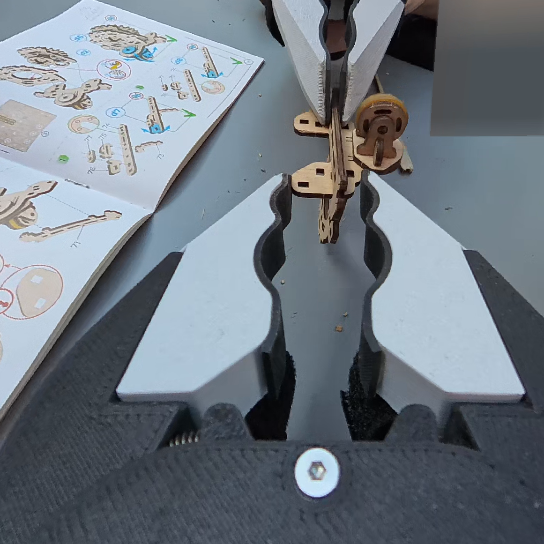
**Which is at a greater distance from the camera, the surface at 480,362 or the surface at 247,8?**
The surface at 247,8.

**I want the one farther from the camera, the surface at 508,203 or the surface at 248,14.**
The surface at 248,14.

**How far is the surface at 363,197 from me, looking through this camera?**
0.119 m.

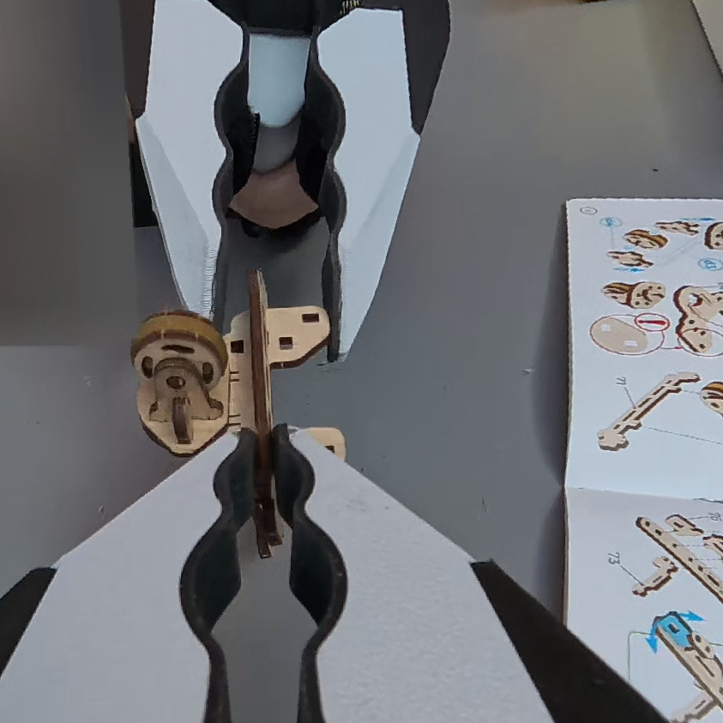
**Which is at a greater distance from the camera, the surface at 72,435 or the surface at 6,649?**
The surface at 72,435.

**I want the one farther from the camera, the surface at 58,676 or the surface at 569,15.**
The surface at 569,15.

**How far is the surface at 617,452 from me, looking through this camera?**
0.213 m.

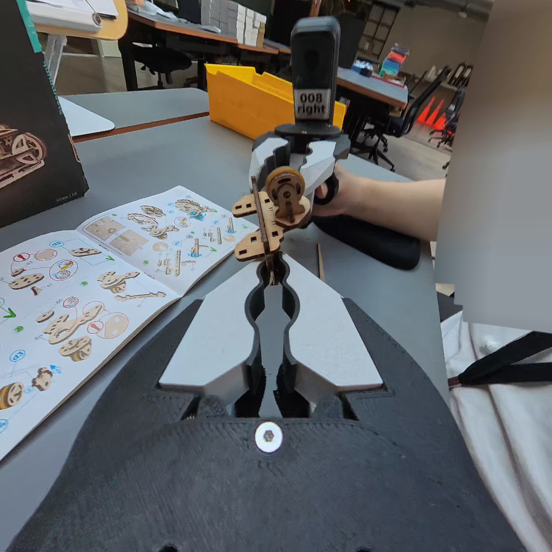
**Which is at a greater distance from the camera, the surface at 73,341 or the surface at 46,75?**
The surface at 46,75.

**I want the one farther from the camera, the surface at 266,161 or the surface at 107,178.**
The surface at 107,178.

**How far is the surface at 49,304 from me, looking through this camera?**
0.180 m.

